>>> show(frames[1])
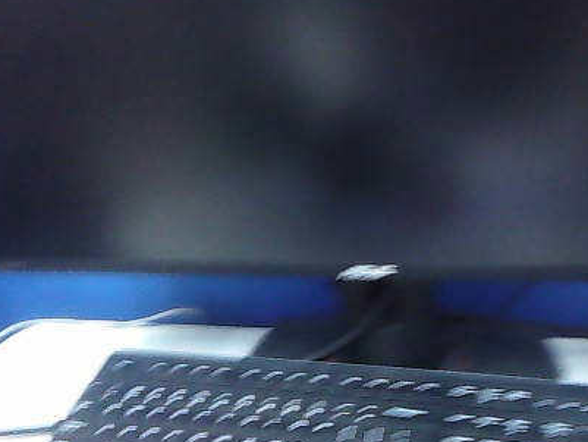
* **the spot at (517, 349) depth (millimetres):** 550
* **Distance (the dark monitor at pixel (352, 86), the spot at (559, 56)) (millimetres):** 115
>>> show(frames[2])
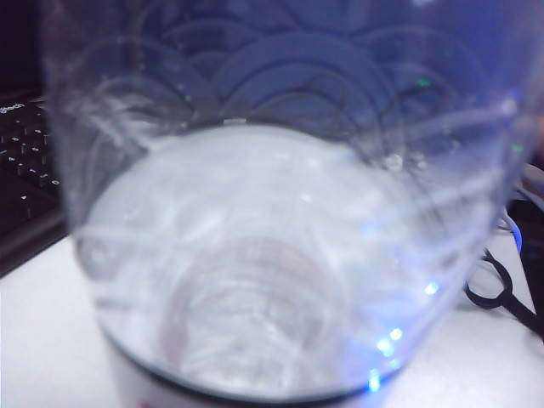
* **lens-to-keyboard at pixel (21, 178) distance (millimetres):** 232
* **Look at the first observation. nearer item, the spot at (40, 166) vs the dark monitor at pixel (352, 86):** dark monitor at pixel (352, 86)
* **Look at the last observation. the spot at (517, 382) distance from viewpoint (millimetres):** 195
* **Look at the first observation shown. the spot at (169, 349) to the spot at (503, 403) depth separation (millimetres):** 183
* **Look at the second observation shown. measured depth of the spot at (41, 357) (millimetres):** 165
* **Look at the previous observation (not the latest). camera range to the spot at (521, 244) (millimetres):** 409
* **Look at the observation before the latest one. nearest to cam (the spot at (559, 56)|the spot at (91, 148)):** spot at (559, 56)
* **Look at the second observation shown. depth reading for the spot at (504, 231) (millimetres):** 306
